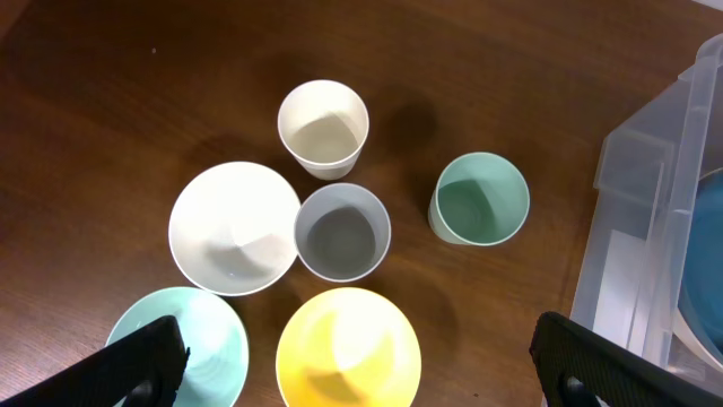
(1) For the container at (663, 147), what's the left/right correction for the gripper in centimeters?
Solution: right 23.5 cm
(2) Along the tool's pointing axis, how far past the tip is the green cup at (480, 198) in centimeters?
Solution: 26.5 cm
(3) How far in front of the end effector tip, along its axis, is the container at (663, 147) in centimeters?
Solution: 20.3 cm
(4) hmm, the green cup at (480, 198)... left of my hand or right?
Solution: right
